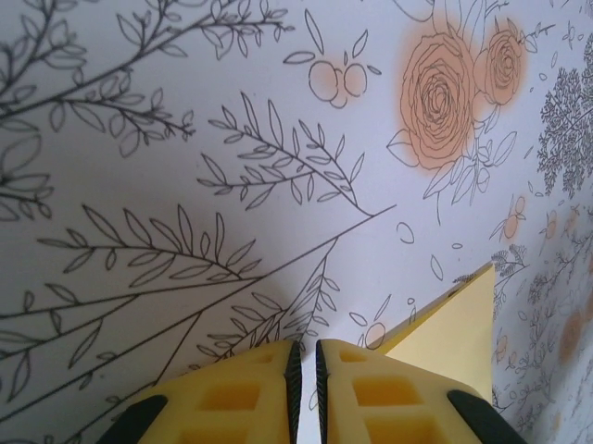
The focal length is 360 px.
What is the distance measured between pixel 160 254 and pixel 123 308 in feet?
0.039

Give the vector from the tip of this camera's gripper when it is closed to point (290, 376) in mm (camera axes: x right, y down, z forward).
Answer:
(-4, -3, -20)

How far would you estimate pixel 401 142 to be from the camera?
10.6 centimetres

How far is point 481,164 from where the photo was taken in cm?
13.5

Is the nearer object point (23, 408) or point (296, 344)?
point (23, 408)

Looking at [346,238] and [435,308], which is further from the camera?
[435,308]

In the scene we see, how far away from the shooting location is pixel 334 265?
9.8 cm

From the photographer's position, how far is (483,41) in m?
0.122

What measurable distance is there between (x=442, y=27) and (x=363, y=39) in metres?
0.035

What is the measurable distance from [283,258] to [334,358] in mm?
26

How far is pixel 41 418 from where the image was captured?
62 millimetres

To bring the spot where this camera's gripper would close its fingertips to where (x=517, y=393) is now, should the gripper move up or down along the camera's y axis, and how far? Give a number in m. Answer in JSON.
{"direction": "down", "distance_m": 0.061}

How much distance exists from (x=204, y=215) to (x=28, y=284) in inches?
1.24

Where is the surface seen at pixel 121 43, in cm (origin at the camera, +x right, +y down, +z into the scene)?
(-3.0, -3.0, 6.0)

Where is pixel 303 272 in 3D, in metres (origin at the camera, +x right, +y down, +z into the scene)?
(0.001, 0.013, 0.092)

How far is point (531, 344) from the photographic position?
0.199 metres

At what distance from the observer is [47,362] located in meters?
0.062

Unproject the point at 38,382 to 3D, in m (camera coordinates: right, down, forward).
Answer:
(-0.045, 0.027, 0.061)

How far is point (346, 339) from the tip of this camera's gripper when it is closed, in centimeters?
1.8

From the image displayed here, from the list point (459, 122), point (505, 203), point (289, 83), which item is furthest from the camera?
point (505, 203)

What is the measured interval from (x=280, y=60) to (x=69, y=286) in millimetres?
61

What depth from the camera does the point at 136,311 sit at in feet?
0.226

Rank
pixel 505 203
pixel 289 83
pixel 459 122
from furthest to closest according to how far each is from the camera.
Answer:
pixel 505 203 > pixel 459 122 > pixel 289 83

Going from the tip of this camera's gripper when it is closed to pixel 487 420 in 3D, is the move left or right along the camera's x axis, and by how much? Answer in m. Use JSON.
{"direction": "right", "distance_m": 0.027}

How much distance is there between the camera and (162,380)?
0.244ft

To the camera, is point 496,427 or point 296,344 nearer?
point 496,427

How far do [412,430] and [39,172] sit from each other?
0.238 feet
